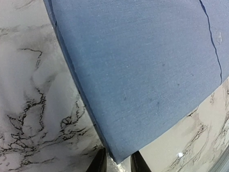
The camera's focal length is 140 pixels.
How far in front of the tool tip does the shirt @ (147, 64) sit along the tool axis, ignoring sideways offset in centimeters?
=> 3.8 cm
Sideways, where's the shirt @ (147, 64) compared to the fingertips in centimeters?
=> Right 2.2 cm
